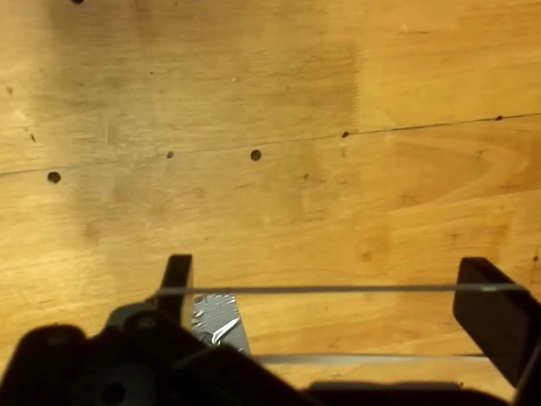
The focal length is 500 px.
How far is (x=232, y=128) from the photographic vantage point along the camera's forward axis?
1.275ft

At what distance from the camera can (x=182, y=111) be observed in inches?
14.69

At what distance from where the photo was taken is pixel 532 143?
46.8cm

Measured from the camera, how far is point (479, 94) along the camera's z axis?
434 millimetres

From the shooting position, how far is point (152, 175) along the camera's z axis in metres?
0.387

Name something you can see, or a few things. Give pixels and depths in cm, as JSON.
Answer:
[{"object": "linkage", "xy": [218, 380], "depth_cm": 8.6}]

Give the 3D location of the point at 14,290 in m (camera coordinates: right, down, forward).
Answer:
(-0.210, 0.072, 0.392)

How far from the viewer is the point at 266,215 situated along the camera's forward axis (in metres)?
0.427

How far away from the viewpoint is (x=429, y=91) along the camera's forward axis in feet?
1.378

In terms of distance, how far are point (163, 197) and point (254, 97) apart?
0.352 feet

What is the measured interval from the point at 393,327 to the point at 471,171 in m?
0.172

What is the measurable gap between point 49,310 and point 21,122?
16.1 cm

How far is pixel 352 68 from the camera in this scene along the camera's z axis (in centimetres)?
39.5

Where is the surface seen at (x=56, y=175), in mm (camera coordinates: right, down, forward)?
(-163, -21, 367)

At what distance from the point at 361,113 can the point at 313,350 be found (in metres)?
0.239

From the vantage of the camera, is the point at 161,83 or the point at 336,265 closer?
the point at 161,83

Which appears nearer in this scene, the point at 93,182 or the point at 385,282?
the point at 93,182

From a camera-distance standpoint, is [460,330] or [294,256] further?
[460,330]
